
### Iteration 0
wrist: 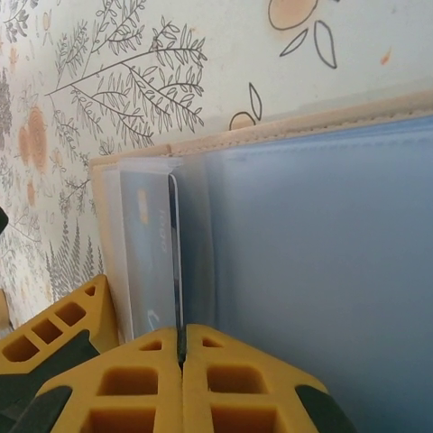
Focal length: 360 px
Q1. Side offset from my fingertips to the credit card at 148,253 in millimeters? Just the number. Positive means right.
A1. -12


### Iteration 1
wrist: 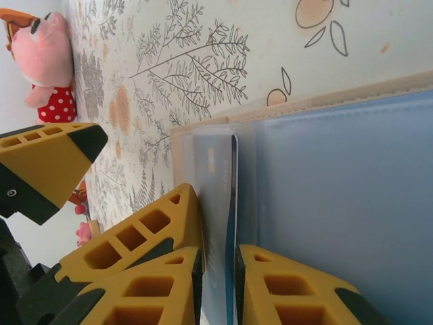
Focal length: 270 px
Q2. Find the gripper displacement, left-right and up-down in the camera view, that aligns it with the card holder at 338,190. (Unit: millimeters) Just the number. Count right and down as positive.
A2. 35, -31

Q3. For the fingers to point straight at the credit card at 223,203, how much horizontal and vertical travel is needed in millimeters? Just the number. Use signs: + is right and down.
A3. 2, -6


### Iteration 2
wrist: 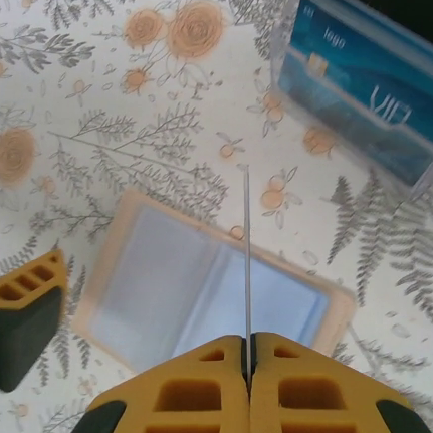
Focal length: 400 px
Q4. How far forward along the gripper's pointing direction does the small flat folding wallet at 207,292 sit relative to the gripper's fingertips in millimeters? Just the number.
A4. 126

